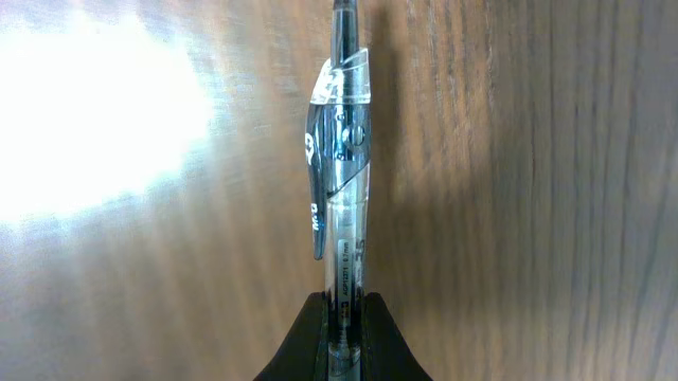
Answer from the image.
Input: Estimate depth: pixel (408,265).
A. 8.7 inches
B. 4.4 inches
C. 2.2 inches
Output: B
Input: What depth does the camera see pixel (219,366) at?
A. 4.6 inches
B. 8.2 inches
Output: A
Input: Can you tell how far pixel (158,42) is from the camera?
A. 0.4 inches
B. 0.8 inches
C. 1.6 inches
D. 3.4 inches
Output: D
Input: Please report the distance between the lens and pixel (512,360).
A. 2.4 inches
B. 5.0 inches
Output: B
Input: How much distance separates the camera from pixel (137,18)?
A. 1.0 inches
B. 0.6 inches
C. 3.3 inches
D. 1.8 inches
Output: C
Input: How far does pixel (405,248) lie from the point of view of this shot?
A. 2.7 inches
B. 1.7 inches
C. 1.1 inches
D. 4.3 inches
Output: D
